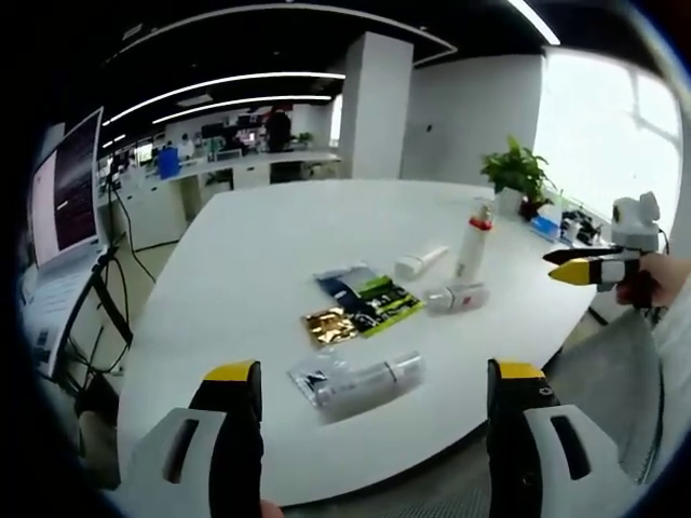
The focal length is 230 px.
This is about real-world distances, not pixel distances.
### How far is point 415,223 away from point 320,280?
roughly 38.7 centimeters

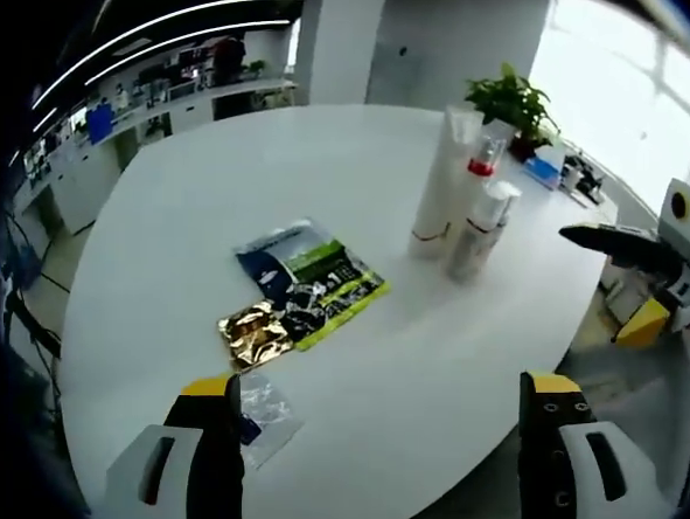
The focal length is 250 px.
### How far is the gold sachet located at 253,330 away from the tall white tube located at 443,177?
roughly 23.5 centimeters

